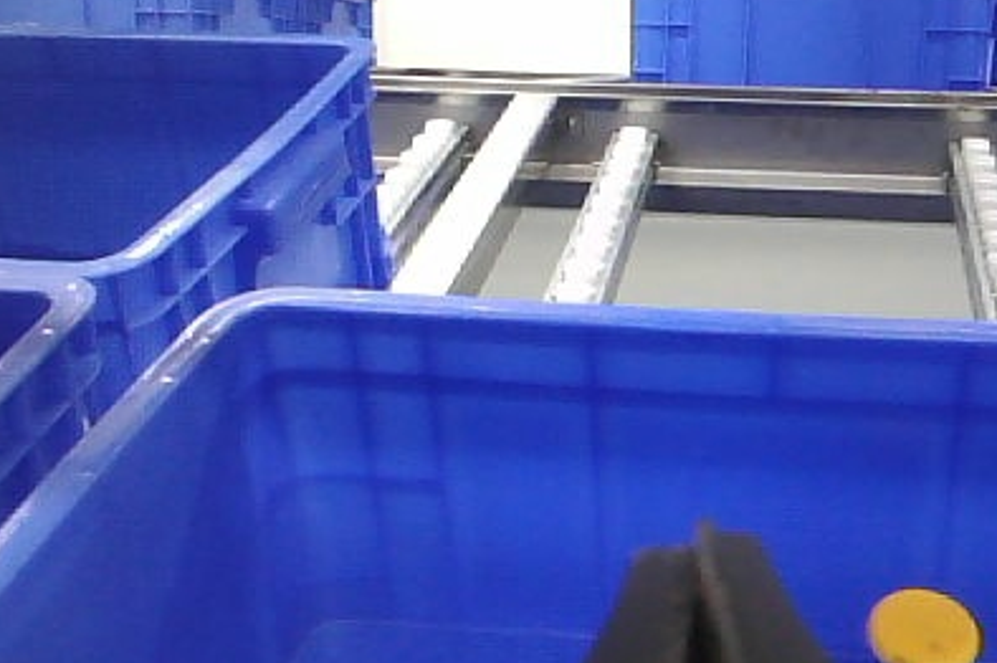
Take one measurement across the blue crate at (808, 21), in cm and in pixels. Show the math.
Actual size ≈ 41.4 cm
Opposite edges: (633, 20), (990, 24)
Size in pixels = √((990 − 633)² + (24 − 20)²) = 357 px
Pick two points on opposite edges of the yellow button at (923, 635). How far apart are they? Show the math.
Actual size ≈ 3.8 cm
Opposite edges: (869, 635), (980, 635)
Size in pixels = 980 − 869 = 111 px
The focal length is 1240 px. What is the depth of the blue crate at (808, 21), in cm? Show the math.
Depth = focal length × actual size / size in pixels = 1240 × 41.4 / 357 = 143.8 cm
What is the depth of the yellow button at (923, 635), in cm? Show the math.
Depth = focal length × actual size / size in pixels = 1240 × 3.8 / 111 = 42.5 cm
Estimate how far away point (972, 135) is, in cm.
110.8
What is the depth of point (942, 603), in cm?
44.2
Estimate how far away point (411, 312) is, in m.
0.47
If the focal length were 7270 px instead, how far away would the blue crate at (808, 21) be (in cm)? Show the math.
Depth = focal length × actual size / size in pixels = 7270 × 41.4 / 357 = 843.1 cm
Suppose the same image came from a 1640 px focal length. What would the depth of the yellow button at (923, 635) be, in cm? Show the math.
Depth = focal length × actual size / size in pixels = 1640 × 3.8 / 111 = 56.1 cm
